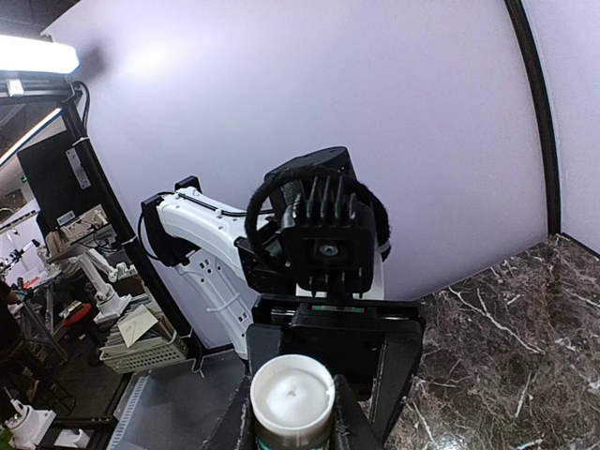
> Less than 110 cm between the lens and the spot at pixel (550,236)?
yes
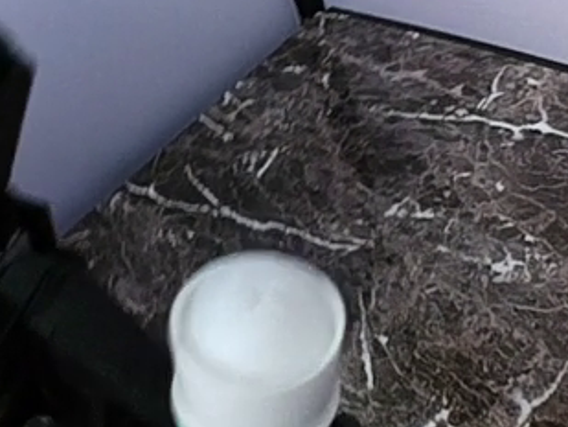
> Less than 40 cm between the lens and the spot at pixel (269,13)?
no
